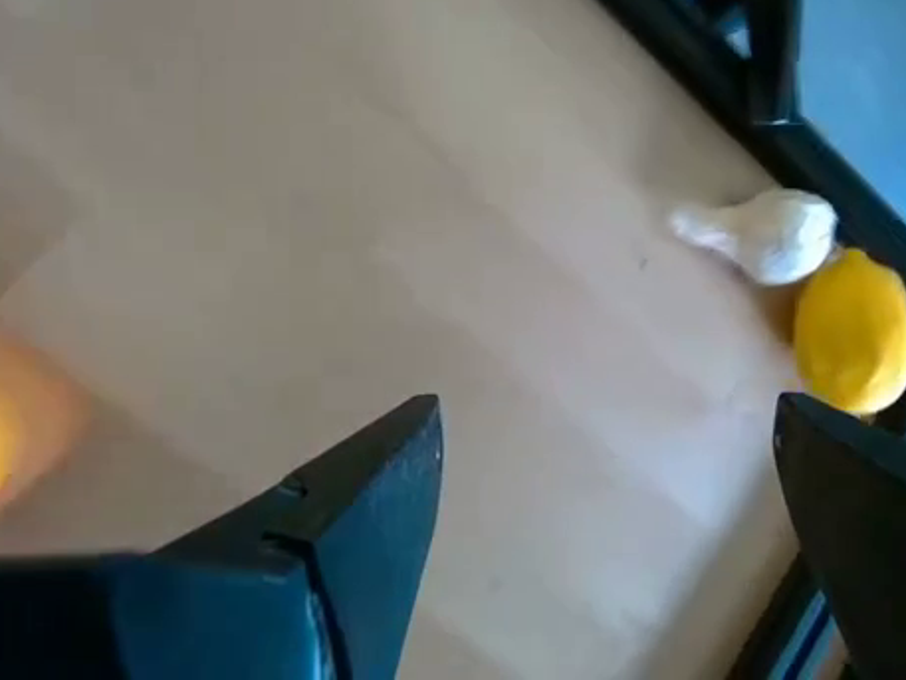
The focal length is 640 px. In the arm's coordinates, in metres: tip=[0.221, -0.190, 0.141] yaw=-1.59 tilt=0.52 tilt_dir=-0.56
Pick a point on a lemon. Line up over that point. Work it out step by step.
Lemon: at (855, 330)
Where the gripper would land: (461, 398)
Gap right in the picture ≈ 0.163 m
Gap up in the picture ≈ 0.029 m
Picture right, in the arm's axes = (cos(yaw), sin(yaw)) = (cos(-1.59), sin(-1.59)) = (-0.019, -1.000)
Picture up, in the arm's axes = (-sin(yaw), cos(yaw)) = (1.000, -0.019)
Move = gap right · picture right + gap up · picture up = 0.163 · (-0.019, -1.000) + 0.029 · (1.000, -0.019) = (0.026, -0.164) m
New position = tip + move = (0.221, -0.190) + (0.026, -0.164) = (0.247, -0.354) m
Length of the move = √(0.026² + (-0.164)²) = 0.166 m
Lined up to begin with (within 0.02 m)? 0.166 ≥ 0.02, so no
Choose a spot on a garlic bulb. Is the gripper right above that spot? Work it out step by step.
Garlic bulb: at (766, 230)
Where the gripper would land: (461, 398)
Gap right in the picture ≈ 0.123 m
Gap up in the picture ≈ 0.069 m
Picture right, in the arm's axes = (cos(yaw), sin(yaw)) = (cos(-1.59), sin(-1.59)) = (-0.019, -1.000)
Picture up, in the arm's axes = (-sin(yaw), cos(yaw)) = (1.000, -0.019)
Move = gap right · picture right + gap up · picture up = 0.123 · (-0.019, -1.000) + 0.069 · (1.000, -0.019) = (0.067, -0.124) m
New position = tip + move = (0.221, -0.190) + (0.067, -0.124) = (0.288, -0.314) m
Length of the move = √(0.067² + (-0.124)²) = 0.141 m
Lined up (within 0.02 m)? 0.141 ≥ 0.02, so no
